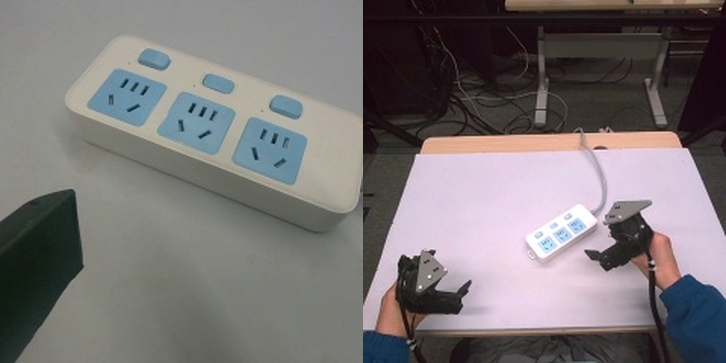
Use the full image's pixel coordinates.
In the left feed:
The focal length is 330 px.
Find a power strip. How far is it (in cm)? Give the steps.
Pixel: (218, 129)
Opposite edges: (79, 77), (360, 182)
Span in the image = √((360 − 79)² + (182 − 77)²) = 300 px
Actual span ≈ 16.4 cm
Depth = focal length × actual span ÷ span in the image = 330 × 16.4 ÷ 300 = 18.0 cm
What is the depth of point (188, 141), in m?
0.17
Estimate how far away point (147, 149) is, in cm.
17.7
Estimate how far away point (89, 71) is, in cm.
18.9
